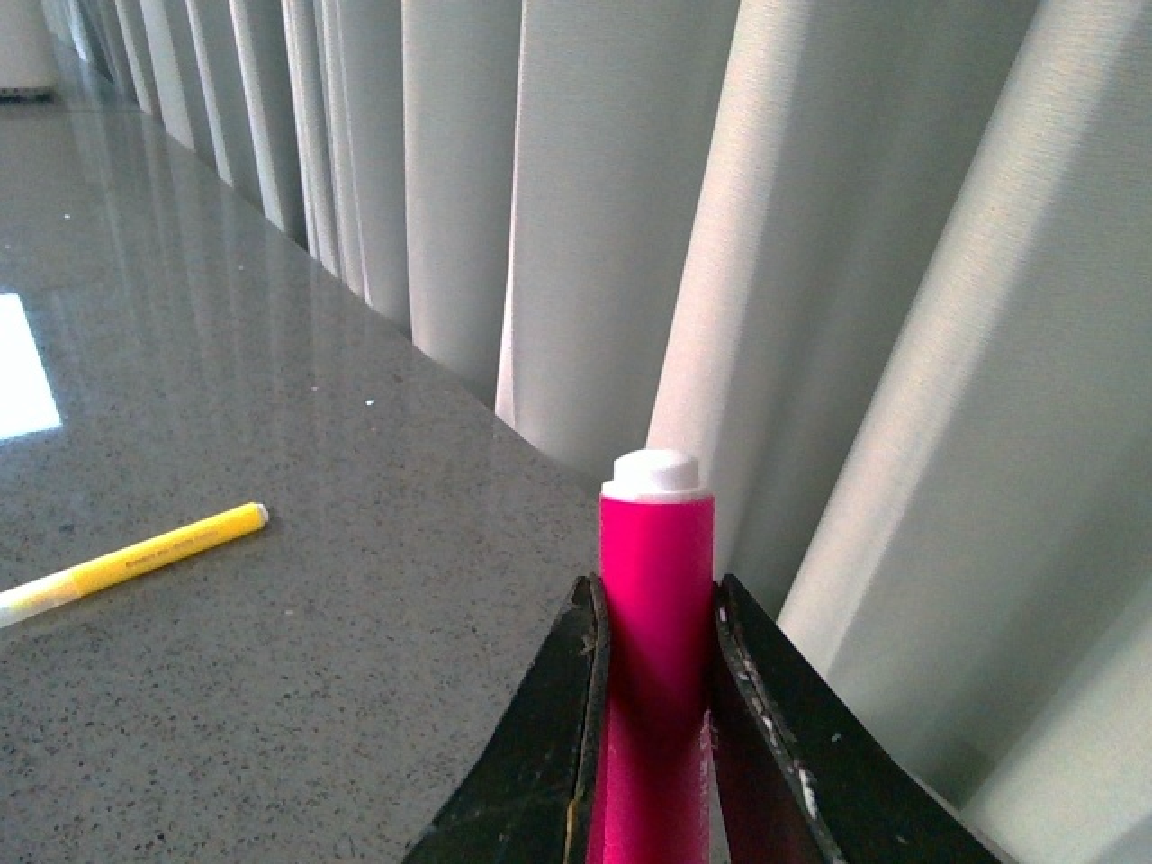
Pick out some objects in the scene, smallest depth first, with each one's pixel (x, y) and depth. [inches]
grey curtain: [1003, 339]; 9.8 in
yellow marker: [36, 596]; 13.7 in

